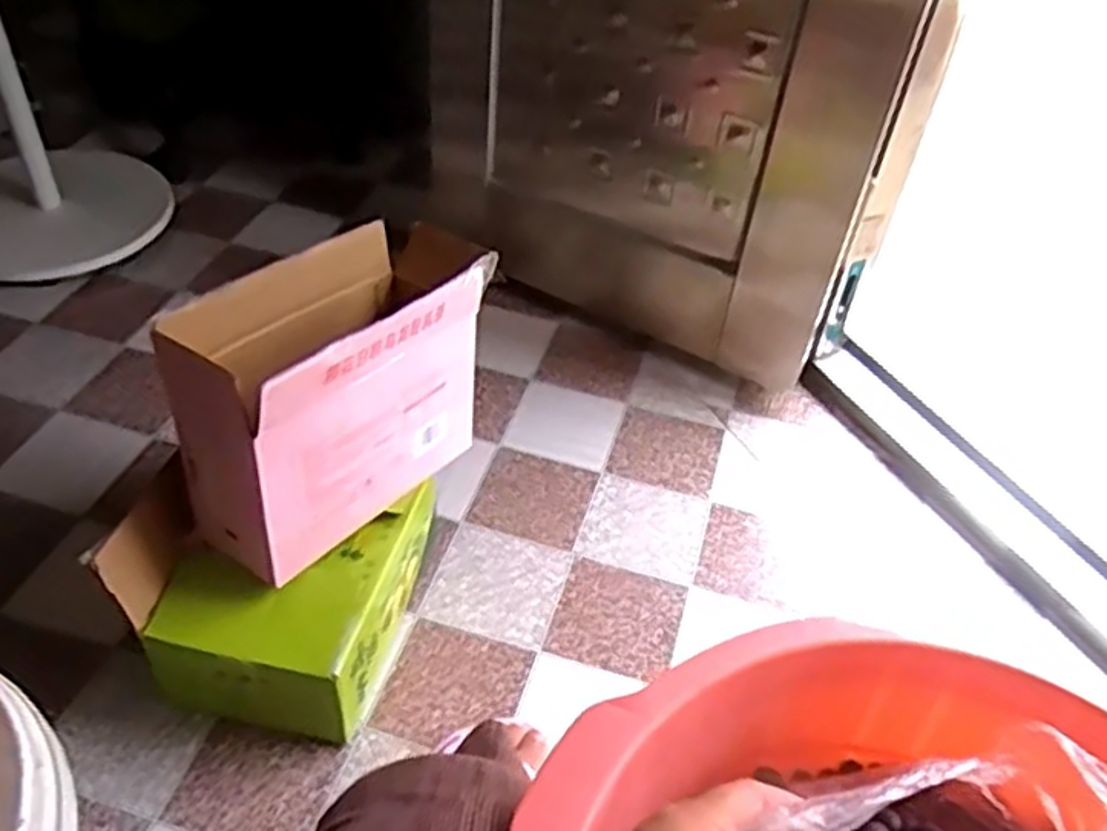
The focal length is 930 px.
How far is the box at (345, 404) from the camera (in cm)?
91.6
